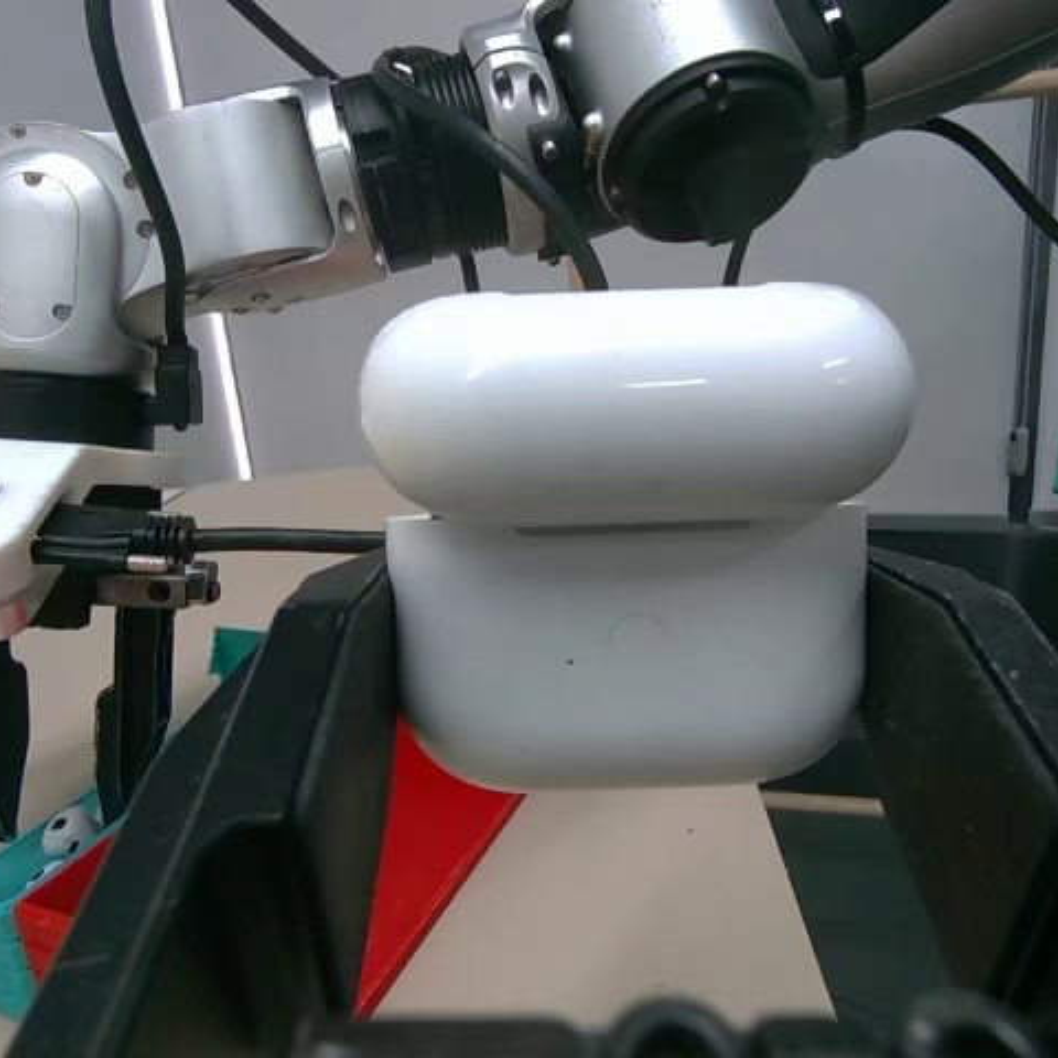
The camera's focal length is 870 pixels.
distance from camera to the white case?
(a) 84 mm (b) 46 mm (c) 25 mm

(a) 84 mm

the white case, width
(a) 49 mm (b) 25 mm (c) 13 mm (d) 97 mm

(a) 49 mm

